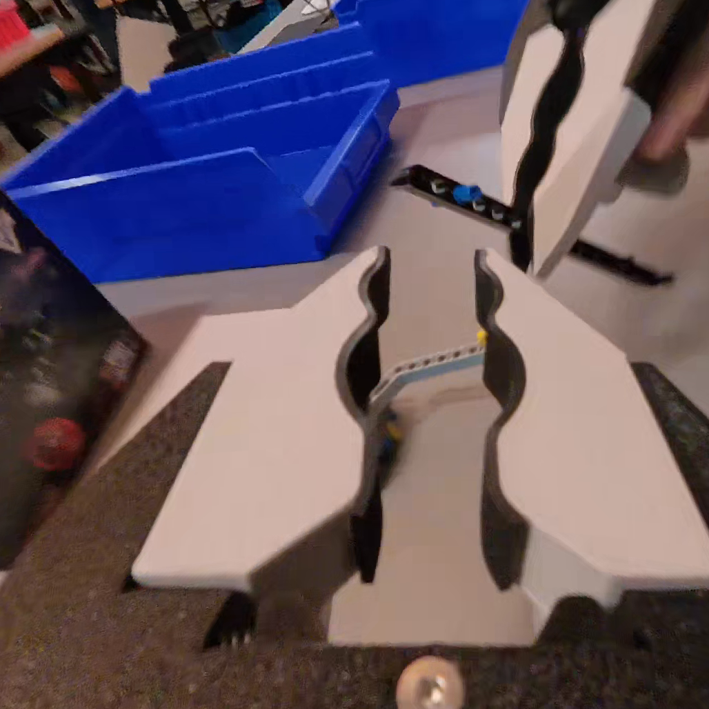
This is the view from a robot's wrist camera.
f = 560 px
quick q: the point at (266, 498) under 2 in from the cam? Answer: No
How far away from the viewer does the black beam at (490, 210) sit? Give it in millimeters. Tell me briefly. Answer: The black beam at (490, 210) has a depth from the camera of 177 mm.
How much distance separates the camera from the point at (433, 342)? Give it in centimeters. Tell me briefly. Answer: The estimated depth of the point at (433, 342) from the camera is 31.8 cm.
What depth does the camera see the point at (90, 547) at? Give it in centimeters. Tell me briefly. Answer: The distance from the camera to the point at (90, 547) is 7.4 cm.
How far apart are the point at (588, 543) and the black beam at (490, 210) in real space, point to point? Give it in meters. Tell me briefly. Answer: The straight-line distance between the point at (588, 543) and the black beam at (490, 210) is 0.134 m.
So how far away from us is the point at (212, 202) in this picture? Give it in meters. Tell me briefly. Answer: Seen from the camera, the point at (212, 202) lies at a depth of 0.403 m.
